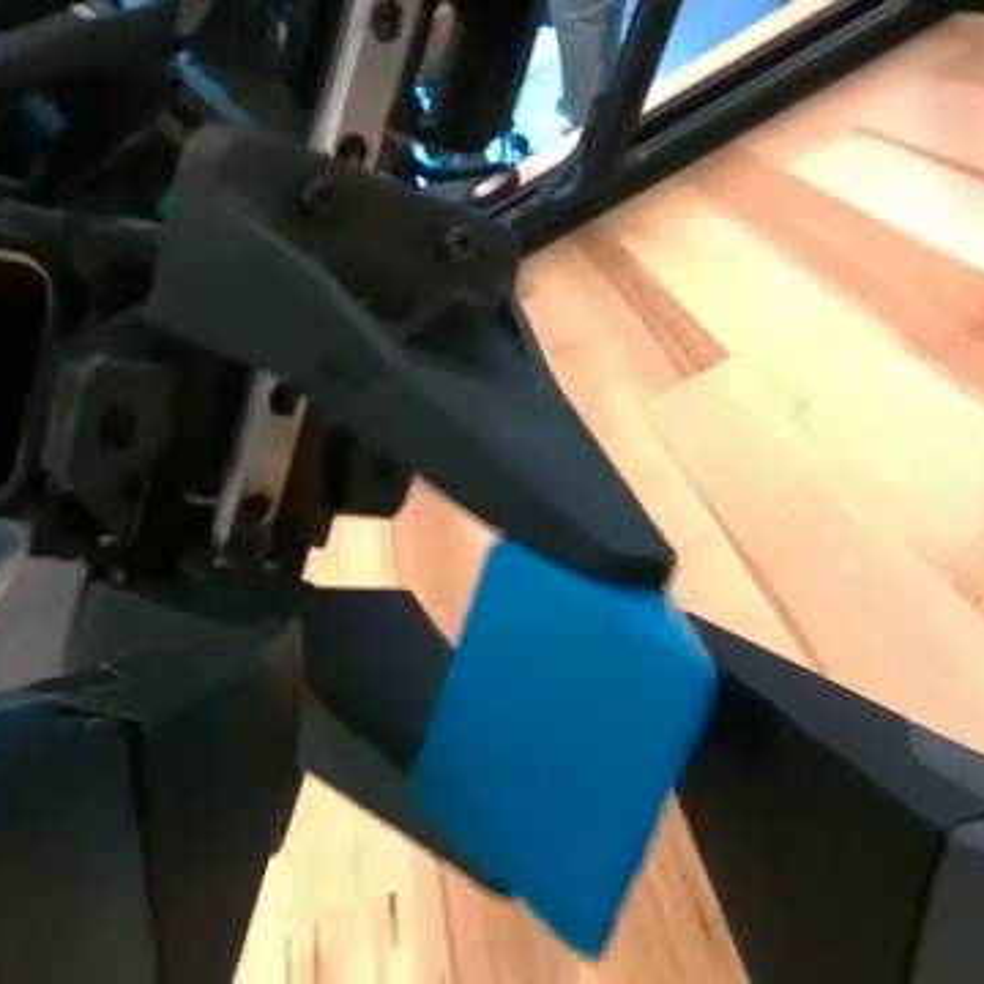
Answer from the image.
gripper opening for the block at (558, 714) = 3 centimeters.
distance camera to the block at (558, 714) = 10 centimeters.
